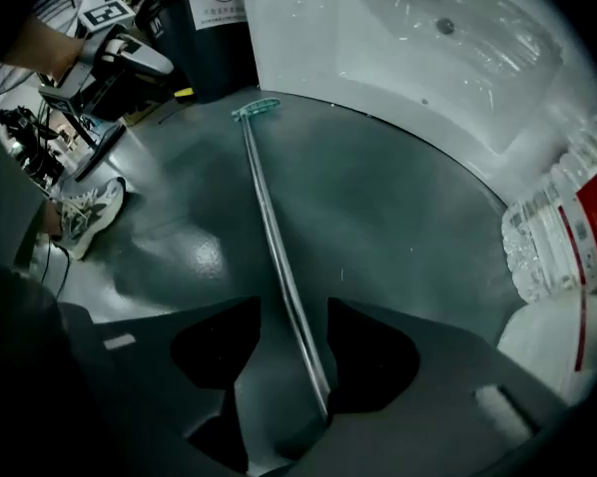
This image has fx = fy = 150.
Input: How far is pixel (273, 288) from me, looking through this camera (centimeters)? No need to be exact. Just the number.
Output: 17
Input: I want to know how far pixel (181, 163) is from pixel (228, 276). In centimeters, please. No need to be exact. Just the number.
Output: 28
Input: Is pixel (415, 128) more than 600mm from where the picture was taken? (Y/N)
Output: N.
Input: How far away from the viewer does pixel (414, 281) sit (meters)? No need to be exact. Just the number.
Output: 0.16
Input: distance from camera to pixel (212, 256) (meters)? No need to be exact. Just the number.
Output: 0.18
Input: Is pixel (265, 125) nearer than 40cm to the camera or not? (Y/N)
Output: Y.
